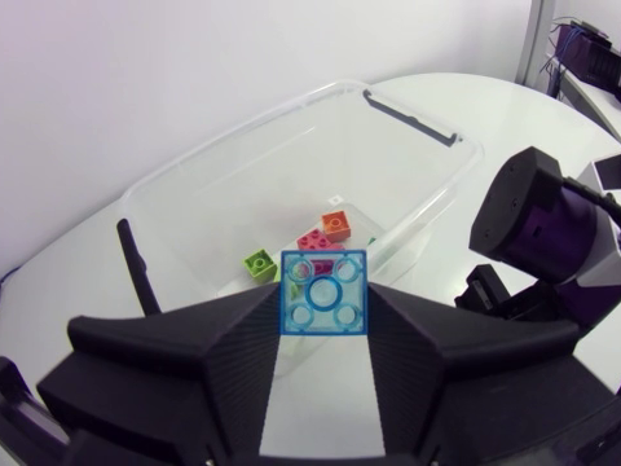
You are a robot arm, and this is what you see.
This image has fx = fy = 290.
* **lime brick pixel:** column 263, row 264
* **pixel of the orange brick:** column 335, row 223
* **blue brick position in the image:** column 325, row 294
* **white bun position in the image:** white bun not found
